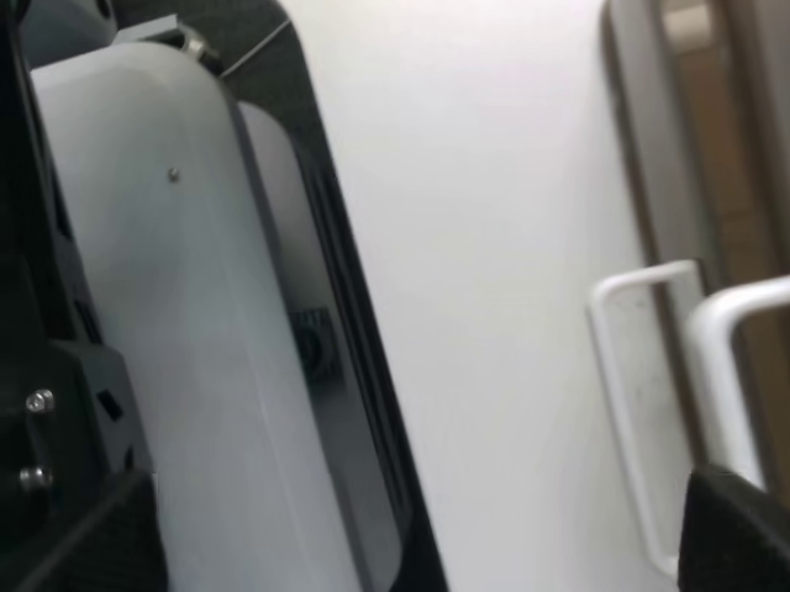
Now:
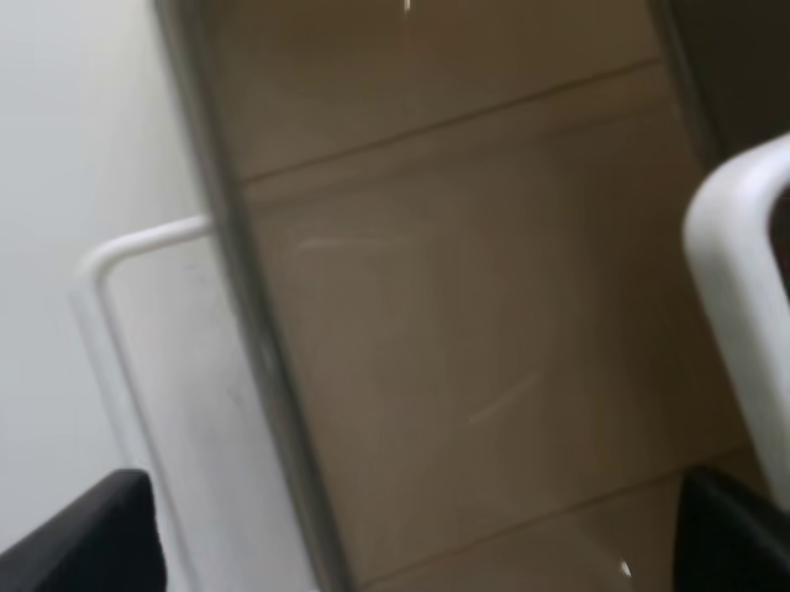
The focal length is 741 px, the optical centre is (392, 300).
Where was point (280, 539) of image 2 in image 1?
[653, 485]
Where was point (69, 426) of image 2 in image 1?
[504, 374]
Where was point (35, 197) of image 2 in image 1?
[502, 208]
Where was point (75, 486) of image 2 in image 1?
[504, 418]
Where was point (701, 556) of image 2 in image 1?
on the gripper
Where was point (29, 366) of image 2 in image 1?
[482, 328]
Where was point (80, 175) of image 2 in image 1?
[536, 194]
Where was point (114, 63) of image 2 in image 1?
[572, 113]
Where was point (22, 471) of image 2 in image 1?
[468, 402]
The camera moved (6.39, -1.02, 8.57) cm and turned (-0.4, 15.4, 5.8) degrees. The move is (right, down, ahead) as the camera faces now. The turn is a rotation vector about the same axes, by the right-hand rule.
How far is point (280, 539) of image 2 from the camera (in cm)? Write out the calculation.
Same point in image 1: (653, 485)
Lens distortion: small
Corrected for the turn = (653, 485) rotated by (0.4, -15.4, -5.8) degrees = (460, 453)
Parallax in x = 460 − 280 = 180 px
Pixels from centre = 460 − 392 = 68 px
Depth = (focal length × move right − pixels from centre × move ahead) / parallax = (741 × 6.39 − 68 × 8.57) / 180 = (4734.99 − 582.76) / 180 = 4152.23 / 180 = 23.1 cm
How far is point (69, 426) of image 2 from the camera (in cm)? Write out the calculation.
Same point in image 1: (504, 374)
Lens distortion: small
Corrected for the turn = (504, 374) rotated by (0.4, -15.4, -5.8) degrees = (311, 367)
Parallax in x = 311 − 69 = 242 px
Pixels from centre = 311 − 392 = -81 px
Depth = (focal length × move right − pixels from centre × move ahead) / parallax = (741 × 6.39 − (-81) × 8.57) / 242 = (4734.99 − (-694.17)) / 242 = 5429.16 / 242 = 22.4 cm
